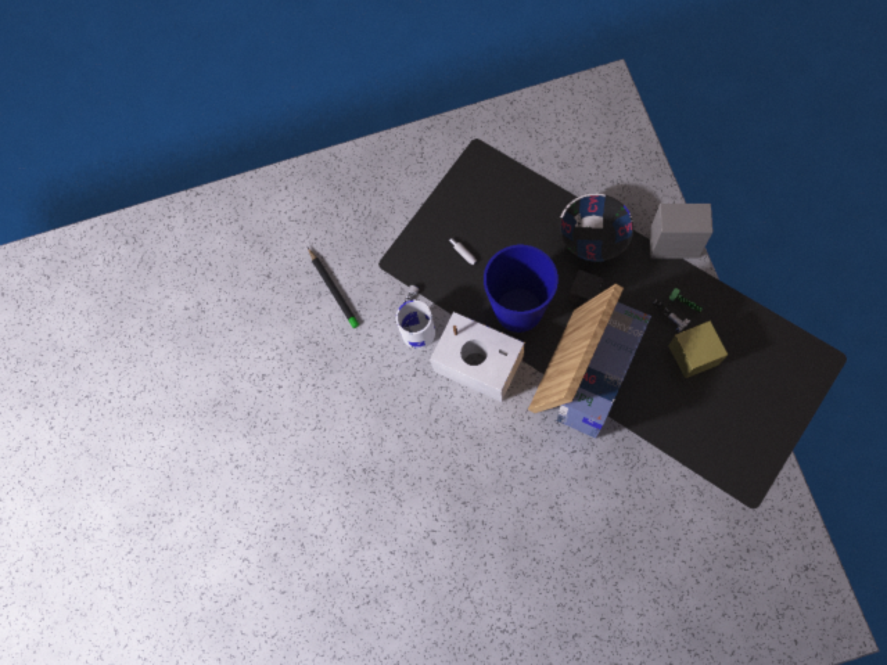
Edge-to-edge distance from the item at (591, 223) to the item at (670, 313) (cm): 6.9
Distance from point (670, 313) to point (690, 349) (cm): 6.4
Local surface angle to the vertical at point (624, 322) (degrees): 90
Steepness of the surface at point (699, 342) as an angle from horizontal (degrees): 0
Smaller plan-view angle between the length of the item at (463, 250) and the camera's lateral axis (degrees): 48
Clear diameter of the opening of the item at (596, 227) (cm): 8.4
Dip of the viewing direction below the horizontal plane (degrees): 72
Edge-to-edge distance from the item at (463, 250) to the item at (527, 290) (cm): 5.0
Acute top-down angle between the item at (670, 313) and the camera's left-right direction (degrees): 45
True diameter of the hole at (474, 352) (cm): 3.1
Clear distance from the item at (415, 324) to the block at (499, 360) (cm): 1.7
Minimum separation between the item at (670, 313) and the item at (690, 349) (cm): 0.7
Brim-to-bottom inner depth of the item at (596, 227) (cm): 2.5
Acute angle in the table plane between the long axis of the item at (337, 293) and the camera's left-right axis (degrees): 58
